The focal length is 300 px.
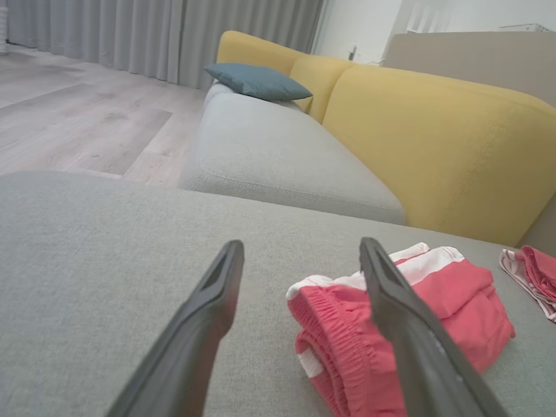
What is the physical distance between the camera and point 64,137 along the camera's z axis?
140.6cm

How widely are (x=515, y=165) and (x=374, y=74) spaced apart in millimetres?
760

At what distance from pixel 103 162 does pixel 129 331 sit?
1249mm

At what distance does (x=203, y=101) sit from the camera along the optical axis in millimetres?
2966

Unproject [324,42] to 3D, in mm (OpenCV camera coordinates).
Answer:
(469, -1672, 3007)

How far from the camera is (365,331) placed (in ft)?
0.551

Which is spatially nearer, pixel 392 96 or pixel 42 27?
pixel 392 96

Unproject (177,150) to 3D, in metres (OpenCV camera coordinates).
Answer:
(-0.527, -0.303, 1.611)

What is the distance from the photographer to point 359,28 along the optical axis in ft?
7.147

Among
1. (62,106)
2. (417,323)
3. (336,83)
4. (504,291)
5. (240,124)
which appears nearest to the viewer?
(417,323)

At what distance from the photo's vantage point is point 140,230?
32.6cm

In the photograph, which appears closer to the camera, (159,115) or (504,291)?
(504,291)

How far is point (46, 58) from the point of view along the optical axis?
9.374 ft

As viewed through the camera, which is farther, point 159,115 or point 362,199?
point 159,115

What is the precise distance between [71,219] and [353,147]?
1070 millimetres

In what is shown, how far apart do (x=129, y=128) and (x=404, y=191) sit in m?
1.553

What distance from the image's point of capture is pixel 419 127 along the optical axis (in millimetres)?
828

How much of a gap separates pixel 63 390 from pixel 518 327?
442mm

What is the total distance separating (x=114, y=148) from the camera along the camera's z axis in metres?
1.435

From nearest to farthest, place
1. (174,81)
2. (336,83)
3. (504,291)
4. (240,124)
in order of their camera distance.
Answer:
1. (504,291)
2. (240,124)
3. (336,83)
4. (174,81)

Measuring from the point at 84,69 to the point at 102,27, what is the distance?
61.5cm

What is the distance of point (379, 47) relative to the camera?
184.1 centimetres

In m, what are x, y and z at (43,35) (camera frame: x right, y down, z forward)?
(-2.355, -1.739, 3.092)
